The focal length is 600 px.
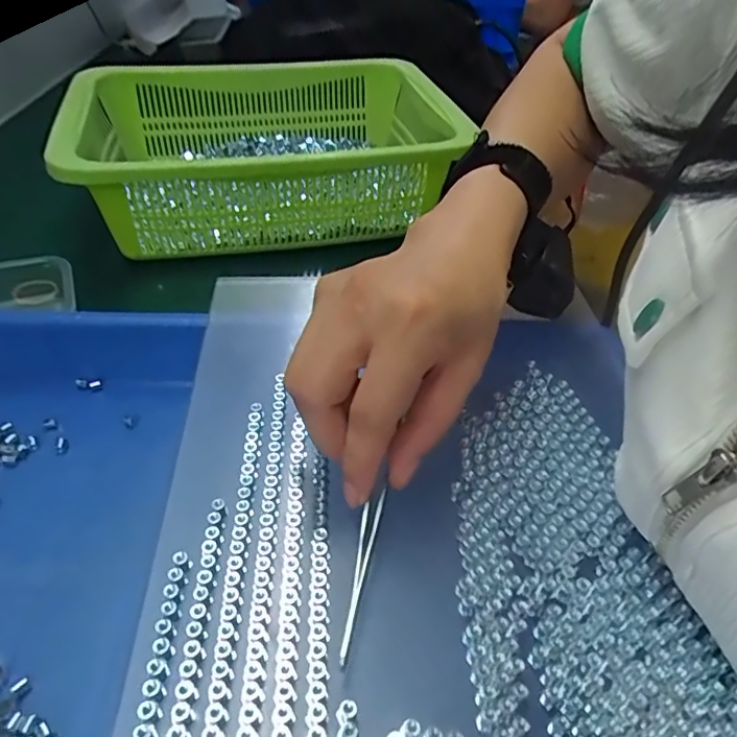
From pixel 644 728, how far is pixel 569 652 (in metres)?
0.029

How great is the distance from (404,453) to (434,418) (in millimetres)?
19

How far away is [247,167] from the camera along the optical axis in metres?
0.419

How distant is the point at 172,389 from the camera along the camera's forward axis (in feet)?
1.208

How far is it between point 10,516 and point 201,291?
0.837ft

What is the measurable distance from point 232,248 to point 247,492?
0.926 feet

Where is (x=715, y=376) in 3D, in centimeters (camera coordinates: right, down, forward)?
(10.9, 0.2, 18.8)

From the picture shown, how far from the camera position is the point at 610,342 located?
0.349 m

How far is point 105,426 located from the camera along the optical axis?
34.4cm

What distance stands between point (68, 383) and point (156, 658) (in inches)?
8.47

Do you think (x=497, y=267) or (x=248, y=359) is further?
(x=248, y=359)

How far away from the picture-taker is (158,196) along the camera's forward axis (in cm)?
51.9

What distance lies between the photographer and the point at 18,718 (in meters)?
0.221

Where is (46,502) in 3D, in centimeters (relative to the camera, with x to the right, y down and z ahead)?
(-16.4, 6.8, 30.4)

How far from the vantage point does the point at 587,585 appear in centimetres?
22.1

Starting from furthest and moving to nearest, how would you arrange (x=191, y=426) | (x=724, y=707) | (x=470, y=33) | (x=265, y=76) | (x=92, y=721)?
(x=470, y=33) → (x=265, y=76) → (x=191, y=426) → (x=92, y=721) → (x=724, y=707)

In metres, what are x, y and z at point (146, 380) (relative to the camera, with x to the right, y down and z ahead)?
(-0.136, 0.007, 0.366)

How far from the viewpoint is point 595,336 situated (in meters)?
0.352

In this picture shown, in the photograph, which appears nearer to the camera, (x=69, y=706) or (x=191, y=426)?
(x=69, y=706)

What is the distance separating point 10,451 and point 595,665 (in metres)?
0.298

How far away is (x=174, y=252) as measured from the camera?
0.473 m

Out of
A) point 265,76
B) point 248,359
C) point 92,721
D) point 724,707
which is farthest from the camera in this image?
point 265,76

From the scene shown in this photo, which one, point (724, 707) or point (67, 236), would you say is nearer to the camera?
point (724, 707)
